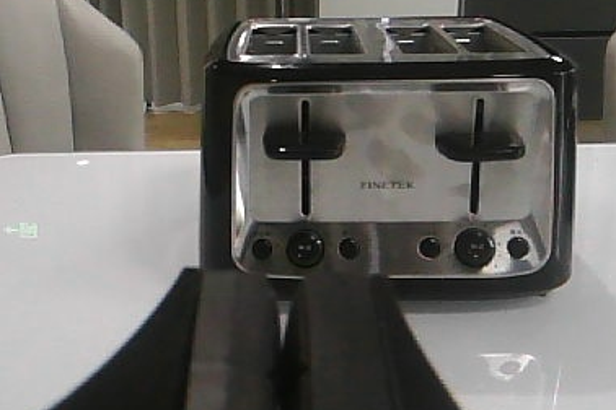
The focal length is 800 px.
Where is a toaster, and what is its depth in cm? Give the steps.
Location: (400, 150)
Edges: (202, 157), (574, 157)
Size in the image = 574 - 202 = 372 px
True size ~ 24.9 cm
Distance = focal length * true size / size in the image = 800 * 24.9 / 372 = 53.5 cm
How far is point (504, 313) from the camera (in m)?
0.561
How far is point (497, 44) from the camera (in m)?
0.631
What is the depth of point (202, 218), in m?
0.563
